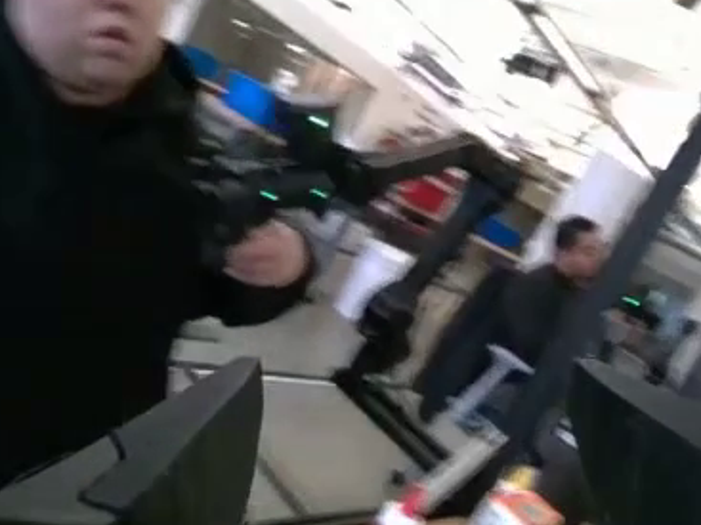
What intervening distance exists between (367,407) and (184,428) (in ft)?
2.768

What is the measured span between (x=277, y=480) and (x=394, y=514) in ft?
6.173

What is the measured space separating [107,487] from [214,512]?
24mm

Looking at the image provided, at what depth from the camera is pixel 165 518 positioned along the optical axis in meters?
0.068

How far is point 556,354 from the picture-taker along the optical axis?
731mm

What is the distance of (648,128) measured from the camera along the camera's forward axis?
4.416 metres

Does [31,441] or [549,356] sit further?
[549,356]

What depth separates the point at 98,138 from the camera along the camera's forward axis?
556mm

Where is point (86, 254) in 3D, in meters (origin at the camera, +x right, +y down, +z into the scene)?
(-0.241, -0.007, 0.575)

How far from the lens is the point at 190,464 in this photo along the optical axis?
0.075 metres

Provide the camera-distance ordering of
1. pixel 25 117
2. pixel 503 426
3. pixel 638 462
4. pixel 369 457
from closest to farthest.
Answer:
pixel 638 462 → pixel 25 117 → pixel 503 426 → pixel 369 457

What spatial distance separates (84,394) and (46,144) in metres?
0.249

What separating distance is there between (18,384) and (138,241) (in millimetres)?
173

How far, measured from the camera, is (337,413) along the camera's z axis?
3049mm

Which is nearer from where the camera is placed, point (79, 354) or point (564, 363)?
point (79, 354)

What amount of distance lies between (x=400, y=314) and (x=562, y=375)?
0.236m

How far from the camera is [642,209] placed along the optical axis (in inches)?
27.82

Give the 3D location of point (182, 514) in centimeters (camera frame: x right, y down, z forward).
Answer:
(-2.0, 3.0, 7.3)

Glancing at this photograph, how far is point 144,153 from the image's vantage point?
0.586 m

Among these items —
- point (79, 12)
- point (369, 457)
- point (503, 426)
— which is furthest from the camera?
point (369, 457)

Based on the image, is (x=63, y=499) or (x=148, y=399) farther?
(x=148, y=399)

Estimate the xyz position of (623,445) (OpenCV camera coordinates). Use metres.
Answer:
(0.039, 0.026, 0.087)

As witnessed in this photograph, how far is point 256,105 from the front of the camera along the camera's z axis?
3526 millimetres
